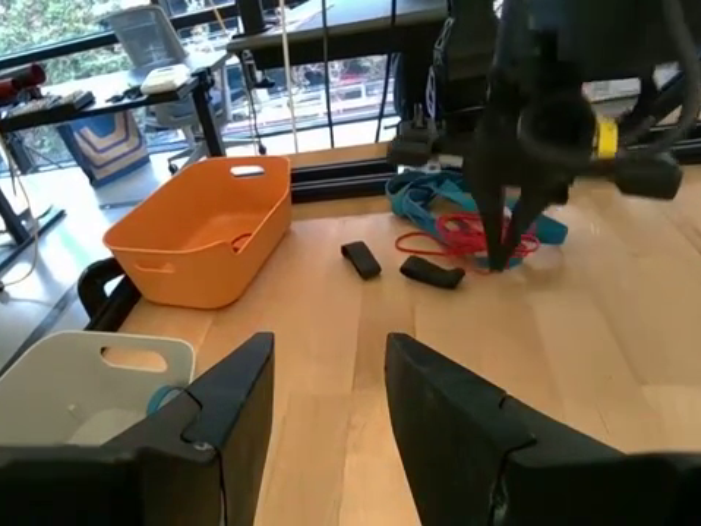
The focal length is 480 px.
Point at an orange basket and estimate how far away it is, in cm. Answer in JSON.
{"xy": [233, 188], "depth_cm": 59.4}
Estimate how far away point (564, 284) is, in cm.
38.8
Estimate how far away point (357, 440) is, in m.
0.311
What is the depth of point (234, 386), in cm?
7.5
